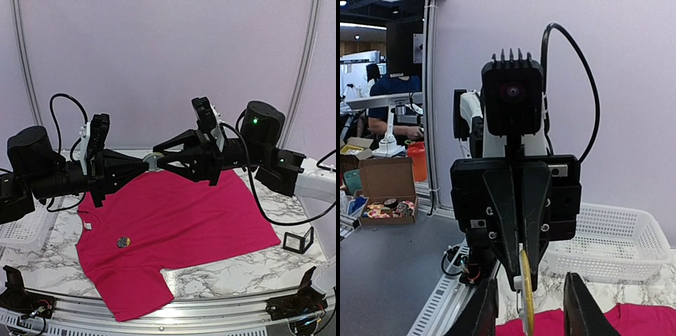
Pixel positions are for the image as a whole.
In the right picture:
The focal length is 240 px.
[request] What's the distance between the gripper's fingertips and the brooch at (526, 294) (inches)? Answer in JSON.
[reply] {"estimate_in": 0.2}
